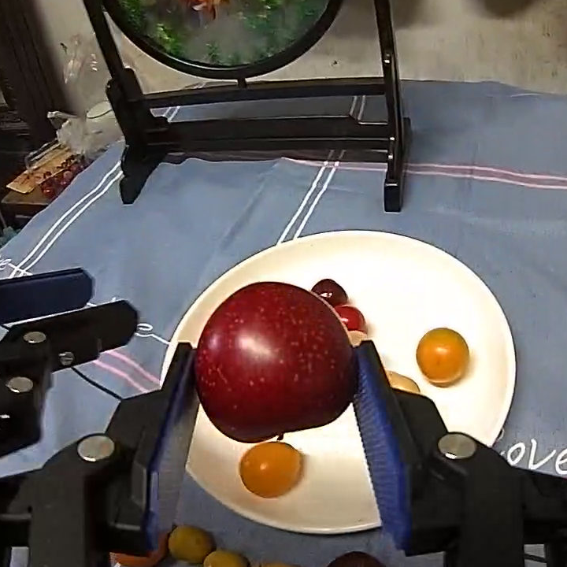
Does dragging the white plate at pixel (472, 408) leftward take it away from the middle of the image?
no
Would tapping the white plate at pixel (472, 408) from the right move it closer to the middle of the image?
yes
